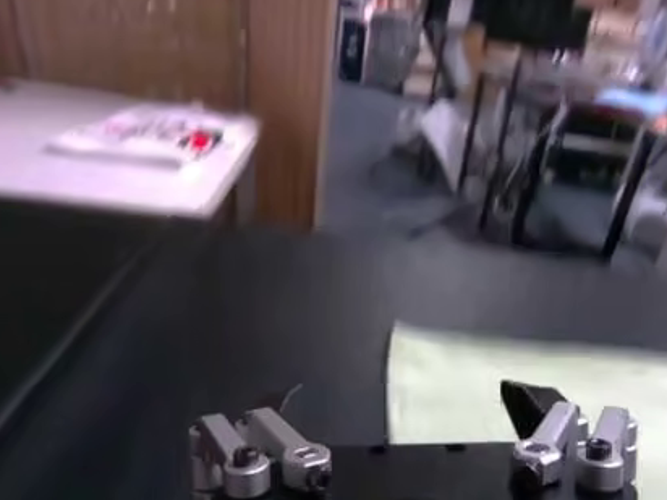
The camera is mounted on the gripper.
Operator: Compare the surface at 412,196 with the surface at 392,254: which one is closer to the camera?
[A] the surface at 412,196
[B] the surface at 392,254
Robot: [B]
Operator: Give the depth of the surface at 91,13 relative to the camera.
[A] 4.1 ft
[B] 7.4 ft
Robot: [A]
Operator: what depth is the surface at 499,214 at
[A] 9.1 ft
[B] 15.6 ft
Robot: [A]
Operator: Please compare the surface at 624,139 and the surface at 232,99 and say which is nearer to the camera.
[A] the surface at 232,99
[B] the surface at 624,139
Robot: [A]
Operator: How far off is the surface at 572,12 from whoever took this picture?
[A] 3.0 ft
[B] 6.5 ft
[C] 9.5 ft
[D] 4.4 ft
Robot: [B]
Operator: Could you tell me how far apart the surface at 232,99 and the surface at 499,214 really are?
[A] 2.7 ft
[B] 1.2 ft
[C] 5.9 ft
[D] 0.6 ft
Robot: [C]
